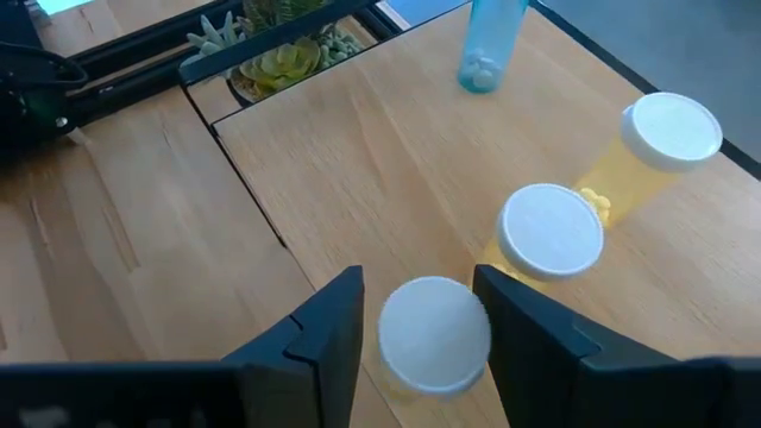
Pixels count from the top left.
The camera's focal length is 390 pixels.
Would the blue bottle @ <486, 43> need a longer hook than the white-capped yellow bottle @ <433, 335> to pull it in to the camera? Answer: yes
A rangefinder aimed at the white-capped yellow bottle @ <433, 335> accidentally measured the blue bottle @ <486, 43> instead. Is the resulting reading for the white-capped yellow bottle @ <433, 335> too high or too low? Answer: too high
